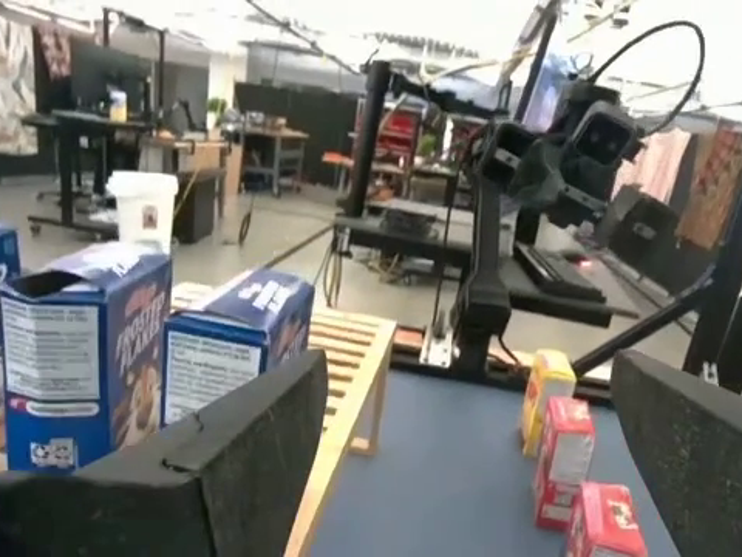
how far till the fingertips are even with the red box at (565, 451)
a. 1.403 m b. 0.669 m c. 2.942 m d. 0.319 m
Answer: d
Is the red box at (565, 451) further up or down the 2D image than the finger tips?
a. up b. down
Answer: b
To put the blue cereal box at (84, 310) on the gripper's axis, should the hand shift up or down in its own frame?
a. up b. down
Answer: b
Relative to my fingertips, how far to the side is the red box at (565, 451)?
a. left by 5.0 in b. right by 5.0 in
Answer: b
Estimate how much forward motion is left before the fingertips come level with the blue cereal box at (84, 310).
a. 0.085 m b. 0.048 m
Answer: a
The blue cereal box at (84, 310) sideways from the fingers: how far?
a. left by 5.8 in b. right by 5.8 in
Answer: a
